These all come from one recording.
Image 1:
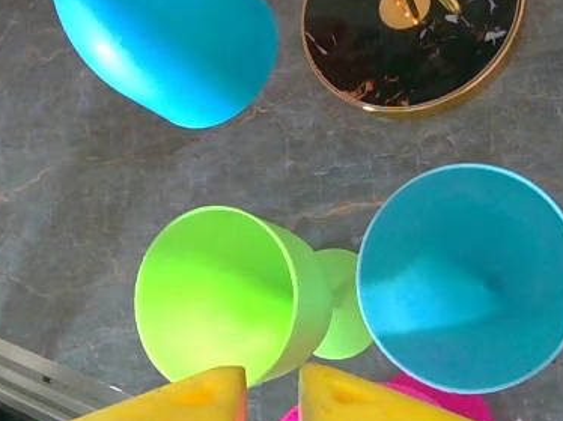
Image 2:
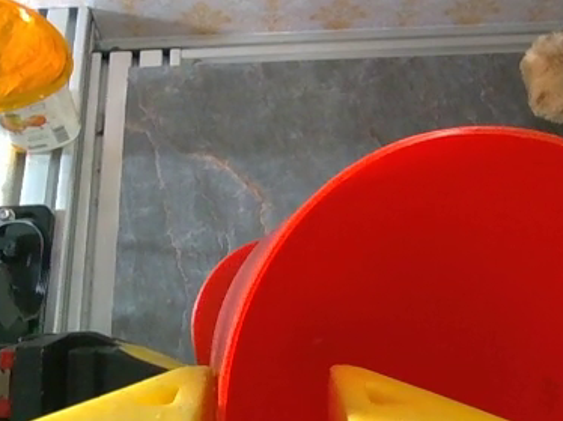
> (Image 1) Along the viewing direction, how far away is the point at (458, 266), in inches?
12.3 in
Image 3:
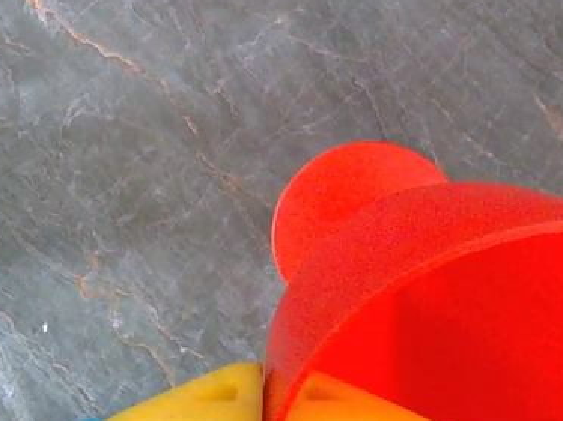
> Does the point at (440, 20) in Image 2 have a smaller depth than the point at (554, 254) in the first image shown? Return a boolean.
false
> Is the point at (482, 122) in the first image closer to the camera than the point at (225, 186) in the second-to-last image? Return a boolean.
true
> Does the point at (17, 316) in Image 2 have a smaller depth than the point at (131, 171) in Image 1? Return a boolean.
true
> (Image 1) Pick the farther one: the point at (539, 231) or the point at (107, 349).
the point at (107, 349)
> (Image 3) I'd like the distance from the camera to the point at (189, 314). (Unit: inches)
13.3 in
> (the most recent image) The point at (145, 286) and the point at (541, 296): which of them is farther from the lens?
the point at (145, 286)
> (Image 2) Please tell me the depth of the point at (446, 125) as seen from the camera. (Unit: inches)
20.5 in
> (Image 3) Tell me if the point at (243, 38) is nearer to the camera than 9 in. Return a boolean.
false
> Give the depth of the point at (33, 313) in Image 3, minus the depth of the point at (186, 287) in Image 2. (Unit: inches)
-5.0 in
